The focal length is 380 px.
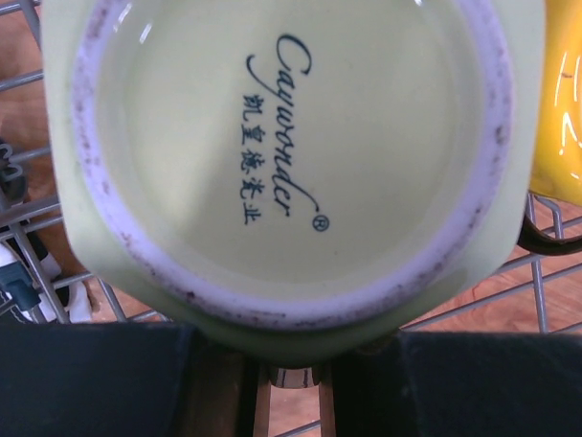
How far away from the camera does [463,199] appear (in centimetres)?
6.4

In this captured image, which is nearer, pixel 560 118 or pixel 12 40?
pixel 560 118

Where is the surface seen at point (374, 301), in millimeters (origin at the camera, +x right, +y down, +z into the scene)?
(14, 14, 63)

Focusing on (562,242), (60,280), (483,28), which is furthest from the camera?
(60,280)

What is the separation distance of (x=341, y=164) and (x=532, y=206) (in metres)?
0.20

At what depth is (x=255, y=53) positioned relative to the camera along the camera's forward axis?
2.51 inches

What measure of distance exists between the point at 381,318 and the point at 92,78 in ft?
0.21

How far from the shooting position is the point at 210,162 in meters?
0.07

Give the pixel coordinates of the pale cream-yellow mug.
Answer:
[293,159]

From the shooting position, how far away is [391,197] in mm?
65

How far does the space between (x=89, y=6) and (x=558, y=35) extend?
102 mm

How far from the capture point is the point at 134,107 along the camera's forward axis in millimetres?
64

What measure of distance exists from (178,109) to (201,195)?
15 mm

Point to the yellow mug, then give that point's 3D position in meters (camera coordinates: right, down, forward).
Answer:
(572, 91), at (0.070, -0.032, 0.091)

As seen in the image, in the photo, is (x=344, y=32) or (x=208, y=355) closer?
(x=208, y=355)

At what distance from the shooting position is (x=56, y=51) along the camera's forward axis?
6.3 cm

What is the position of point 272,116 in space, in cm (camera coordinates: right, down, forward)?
(-0.3, -1.8, 6.5)

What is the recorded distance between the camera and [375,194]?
0.07 meters

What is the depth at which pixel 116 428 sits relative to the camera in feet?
0.10
